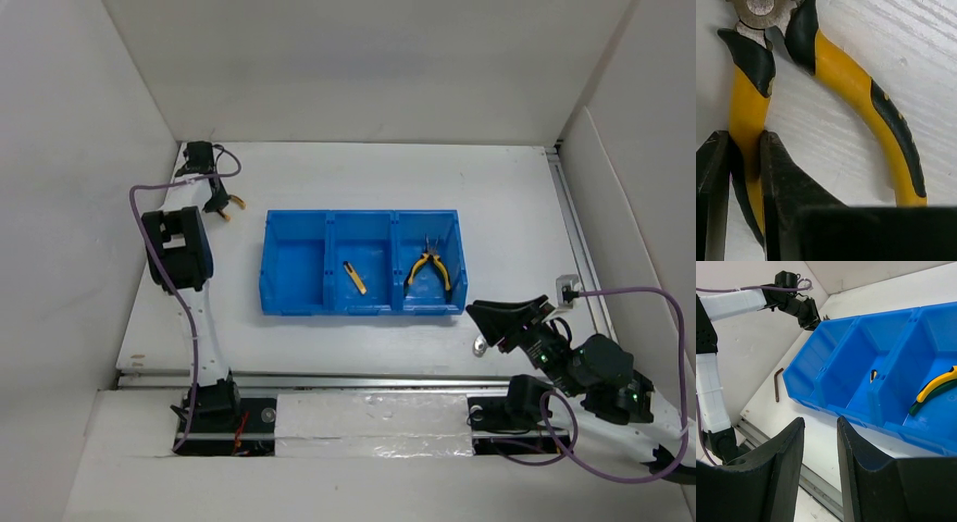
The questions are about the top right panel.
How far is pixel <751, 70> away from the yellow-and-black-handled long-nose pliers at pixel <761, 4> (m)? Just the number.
0.022
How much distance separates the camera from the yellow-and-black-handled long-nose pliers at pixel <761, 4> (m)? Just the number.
0.114
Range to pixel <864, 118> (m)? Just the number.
0.142
